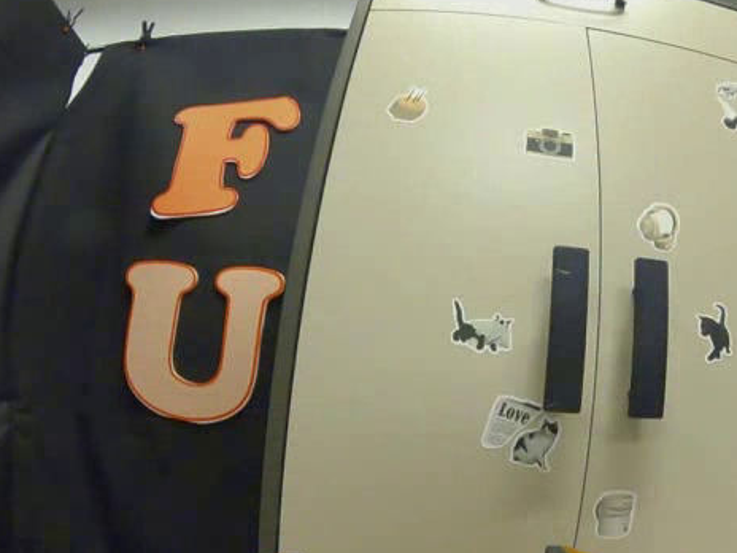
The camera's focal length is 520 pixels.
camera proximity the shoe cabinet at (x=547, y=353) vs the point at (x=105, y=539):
the shoe cabinet at (x=547, y=353)
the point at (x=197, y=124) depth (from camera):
1.003 metres
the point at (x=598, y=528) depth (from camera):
0.343 metres
